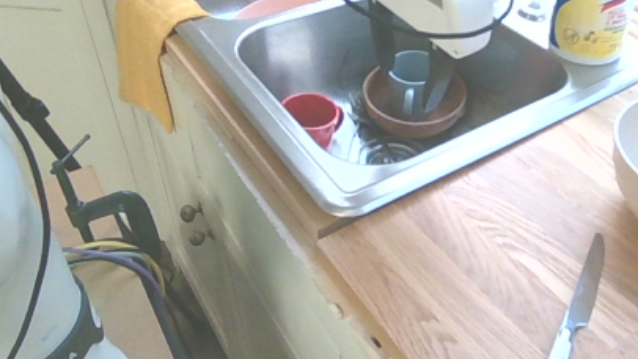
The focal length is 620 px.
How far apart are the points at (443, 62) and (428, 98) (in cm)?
5.0
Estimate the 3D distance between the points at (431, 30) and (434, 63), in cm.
4.1
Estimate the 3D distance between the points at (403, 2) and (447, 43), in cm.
7.2
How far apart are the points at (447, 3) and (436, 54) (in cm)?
6.9
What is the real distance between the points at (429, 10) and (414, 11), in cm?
2.7
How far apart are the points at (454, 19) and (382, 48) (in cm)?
16.8
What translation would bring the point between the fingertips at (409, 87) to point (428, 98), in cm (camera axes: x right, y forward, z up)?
1.6, -4.8, -1.2
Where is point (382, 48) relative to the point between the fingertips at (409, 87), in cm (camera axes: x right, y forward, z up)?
-3.0, 0.3, 4.4
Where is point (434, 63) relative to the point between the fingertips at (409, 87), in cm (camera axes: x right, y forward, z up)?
1.8, -8.1, 2.1
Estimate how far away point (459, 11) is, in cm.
52.5
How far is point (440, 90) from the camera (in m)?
0.637
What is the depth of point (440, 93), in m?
0.641
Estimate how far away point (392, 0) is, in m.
0.622
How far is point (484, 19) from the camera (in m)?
0.543
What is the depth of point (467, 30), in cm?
53.8
